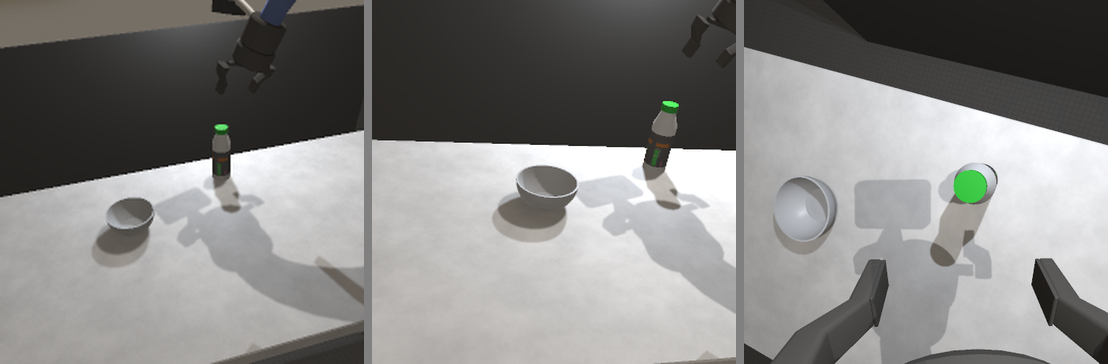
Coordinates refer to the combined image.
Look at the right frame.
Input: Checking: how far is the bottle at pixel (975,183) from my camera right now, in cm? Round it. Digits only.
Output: 23
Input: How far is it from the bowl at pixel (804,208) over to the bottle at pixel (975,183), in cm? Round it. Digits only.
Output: 33
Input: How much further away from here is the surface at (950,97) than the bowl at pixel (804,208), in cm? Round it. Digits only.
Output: 63
